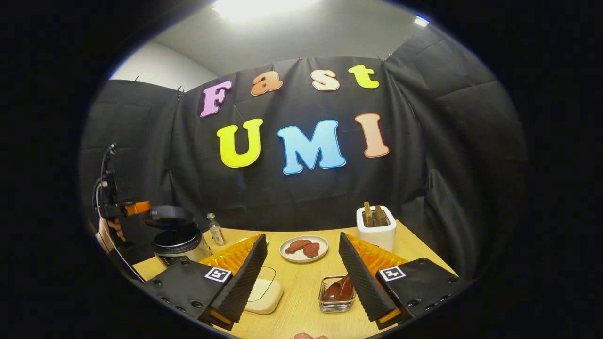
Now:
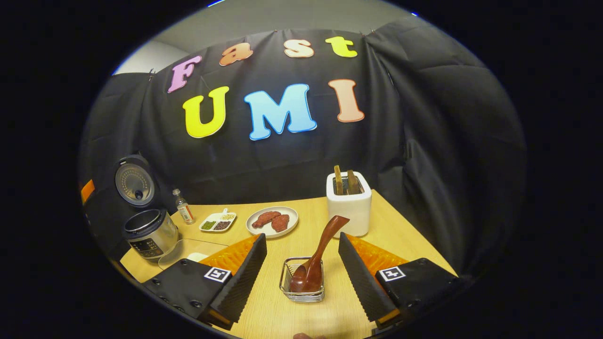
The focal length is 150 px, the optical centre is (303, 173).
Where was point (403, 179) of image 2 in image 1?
[425, 208]
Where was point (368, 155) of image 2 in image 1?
[393, 187]
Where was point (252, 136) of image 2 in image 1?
[286, 171]
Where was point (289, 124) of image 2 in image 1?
[321, 160]
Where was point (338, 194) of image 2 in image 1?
[368, 226]
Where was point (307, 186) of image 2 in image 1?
[337, 218]
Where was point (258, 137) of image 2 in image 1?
[291, 172]
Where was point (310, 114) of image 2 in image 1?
[340, 151]
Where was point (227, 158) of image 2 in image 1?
[261, 189]
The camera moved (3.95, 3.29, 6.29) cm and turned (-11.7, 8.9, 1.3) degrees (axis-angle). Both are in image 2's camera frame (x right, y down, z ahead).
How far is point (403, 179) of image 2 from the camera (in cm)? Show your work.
Same point in image 1: (425, 208)
Lens distortion: too large to triangulate
Estimated depth ≈ 80.0 cm
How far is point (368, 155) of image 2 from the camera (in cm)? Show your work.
Same point in image 1: (393, 187)
Lens distortion: too large to triangulate
Estimated depth ≈ 82.0 cm
